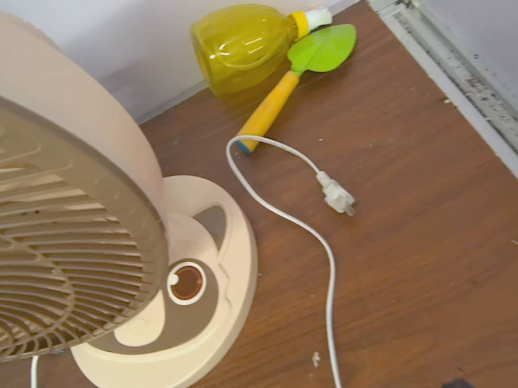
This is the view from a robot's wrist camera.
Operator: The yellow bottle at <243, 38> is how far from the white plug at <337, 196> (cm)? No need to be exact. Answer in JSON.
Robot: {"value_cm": 21}
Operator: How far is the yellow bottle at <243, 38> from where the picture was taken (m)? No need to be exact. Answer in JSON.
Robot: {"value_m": 0.40}
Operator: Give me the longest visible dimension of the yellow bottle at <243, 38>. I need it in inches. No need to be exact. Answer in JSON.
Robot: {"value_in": 7}
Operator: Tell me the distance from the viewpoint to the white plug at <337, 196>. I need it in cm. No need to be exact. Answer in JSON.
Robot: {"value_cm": 33}
